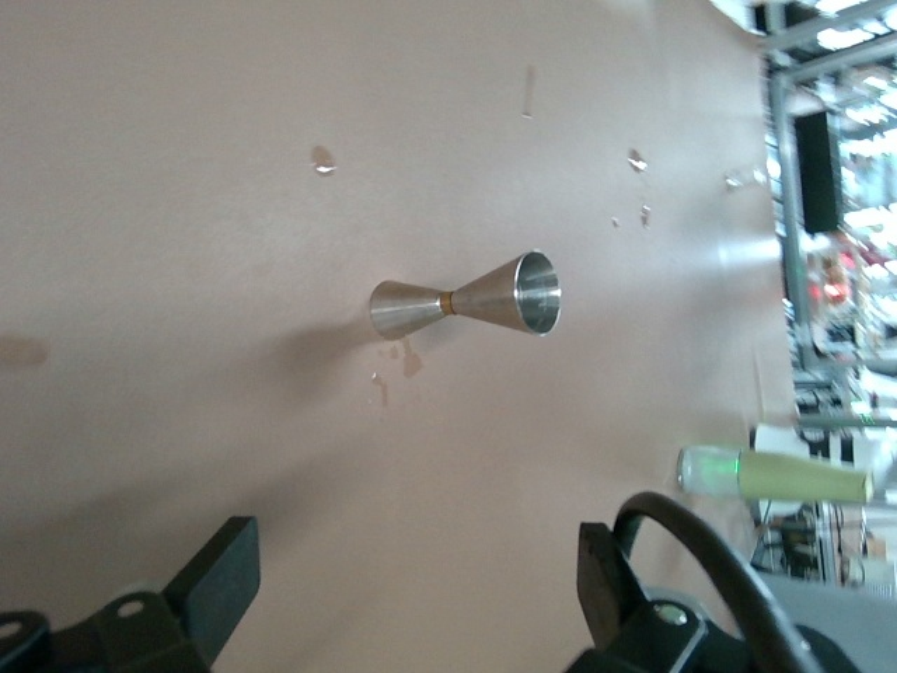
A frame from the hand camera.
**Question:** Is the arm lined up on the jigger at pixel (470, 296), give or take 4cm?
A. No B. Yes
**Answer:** A

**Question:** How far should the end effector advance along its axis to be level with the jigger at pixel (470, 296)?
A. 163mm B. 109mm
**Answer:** A

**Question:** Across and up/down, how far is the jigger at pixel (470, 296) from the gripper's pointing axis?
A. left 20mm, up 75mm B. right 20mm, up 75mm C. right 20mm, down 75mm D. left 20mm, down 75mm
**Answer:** B

